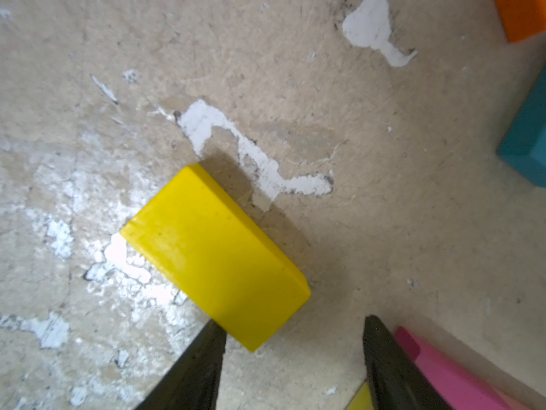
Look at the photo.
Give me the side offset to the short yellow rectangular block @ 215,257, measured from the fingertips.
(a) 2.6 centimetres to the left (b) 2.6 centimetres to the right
a
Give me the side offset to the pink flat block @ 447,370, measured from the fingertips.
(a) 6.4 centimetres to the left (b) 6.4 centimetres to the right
b
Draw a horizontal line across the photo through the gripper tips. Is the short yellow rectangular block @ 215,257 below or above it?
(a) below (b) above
b
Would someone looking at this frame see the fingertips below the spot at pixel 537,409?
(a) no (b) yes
a
